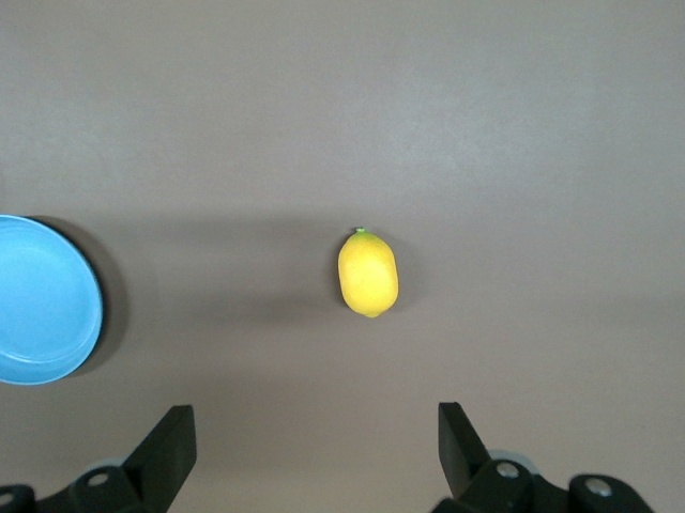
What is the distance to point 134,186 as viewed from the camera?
453mm

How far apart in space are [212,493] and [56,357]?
25.2cm

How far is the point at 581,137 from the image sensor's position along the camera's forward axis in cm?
42.1

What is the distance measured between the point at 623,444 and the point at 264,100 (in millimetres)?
563

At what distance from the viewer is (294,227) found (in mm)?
454

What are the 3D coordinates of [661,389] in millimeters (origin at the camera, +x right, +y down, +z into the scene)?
(360, 150, 467)

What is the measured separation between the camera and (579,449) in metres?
0.485

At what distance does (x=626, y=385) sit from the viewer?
0.468 meters

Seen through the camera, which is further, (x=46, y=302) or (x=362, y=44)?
(x=46, y=302)

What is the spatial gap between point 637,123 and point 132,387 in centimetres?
63.3

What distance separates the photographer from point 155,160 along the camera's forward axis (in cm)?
44.7

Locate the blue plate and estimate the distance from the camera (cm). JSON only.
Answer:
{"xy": [43, 299], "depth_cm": 47.2}

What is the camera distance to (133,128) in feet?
1.447

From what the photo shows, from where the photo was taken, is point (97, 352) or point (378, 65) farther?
point (97, 352)

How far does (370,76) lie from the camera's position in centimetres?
42.0

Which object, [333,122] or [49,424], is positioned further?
[49,424]

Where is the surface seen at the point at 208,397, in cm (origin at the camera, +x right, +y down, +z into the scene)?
(-16.4, 16.7, 49.6)

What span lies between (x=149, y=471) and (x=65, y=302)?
17.50 inches
